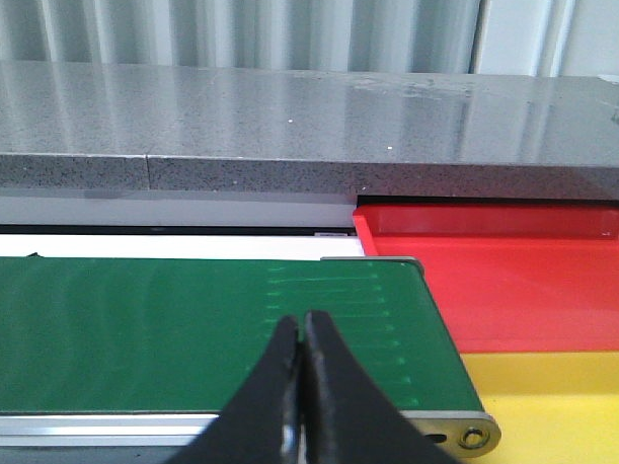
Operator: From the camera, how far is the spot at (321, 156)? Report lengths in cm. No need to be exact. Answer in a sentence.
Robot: Seen from the camera, the spot at (321, 156) lies at a depth of 52 cm.
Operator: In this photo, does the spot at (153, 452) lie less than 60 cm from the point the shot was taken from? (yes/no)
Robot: Yes.
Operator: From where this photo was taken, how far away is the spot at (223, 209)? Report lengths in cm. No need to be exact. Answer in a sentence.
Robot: Measured from the camera, the spot at (223, 209) is 55 cm away.
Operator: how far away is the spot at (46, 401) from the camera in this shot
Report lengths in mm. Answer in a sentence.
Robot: The range from the camera to the spot at (46, 401) is 251 mm.
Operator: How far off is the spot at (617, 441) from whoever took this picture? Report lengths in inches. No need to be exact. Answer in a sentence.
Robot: The z-distance from the camera to the spot at (617, 441) is 13 in.
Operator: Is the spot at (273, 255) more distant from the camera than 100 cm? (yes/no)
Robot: No.
